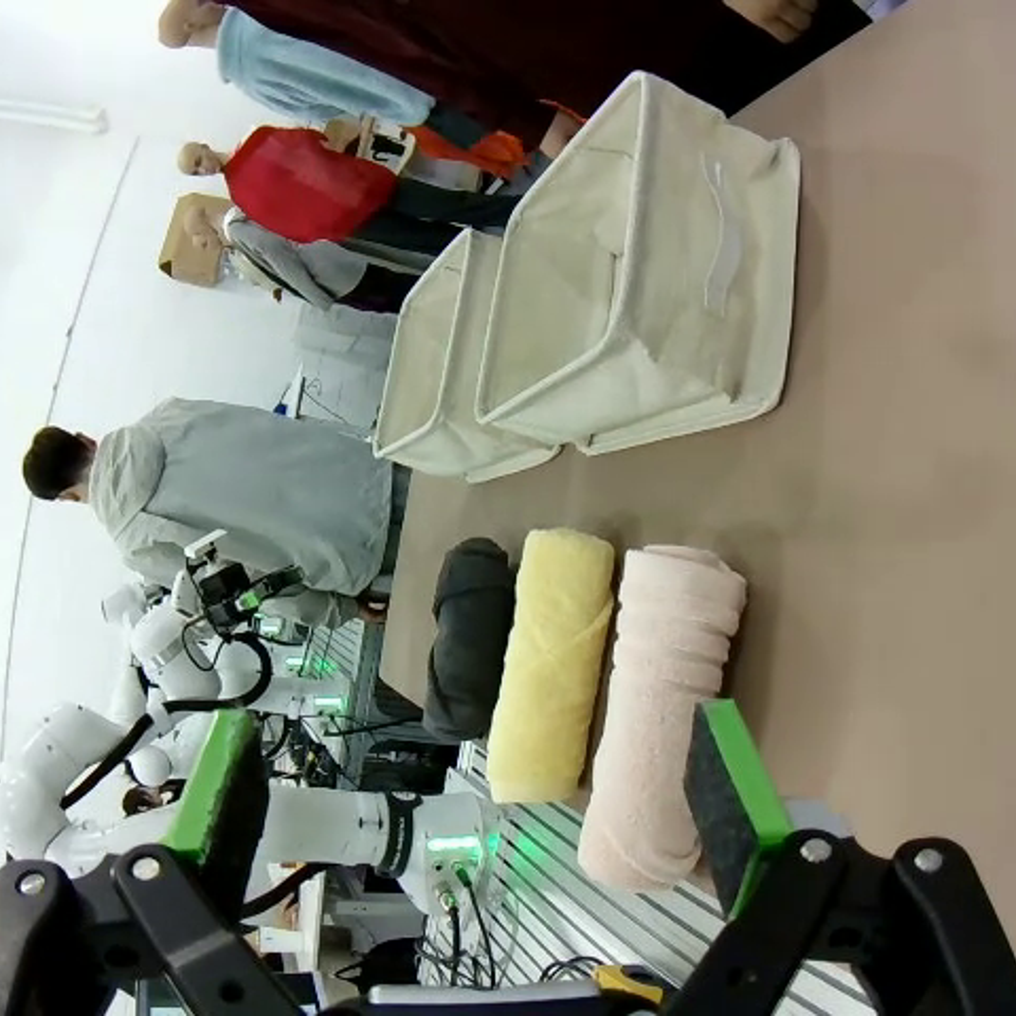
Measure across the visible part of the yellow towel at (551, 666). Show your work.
True size ≈ 21.8 cm
Opposite edges: (528, 800), (576, 531)
Size in the image = √((576 − 528)² + (800 − 531)²) = 273 px
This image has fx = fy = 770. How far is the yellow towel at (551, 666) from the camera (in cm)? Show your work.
Distance from the camera = focal length × true size ÷ size in the image = 770 × 21.8 ÷ 273 = 61.5 cm
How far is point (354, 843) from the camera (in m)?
1.02
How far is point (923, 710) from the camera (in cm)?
33.1
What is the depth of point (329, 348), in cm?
504.2
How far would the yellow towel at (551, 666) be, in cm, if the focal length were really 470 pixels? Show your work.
Distance from the camera = focal length × true size ÷ size in the image = 470 × 21.8 ÷ 273 = 37.5 cm
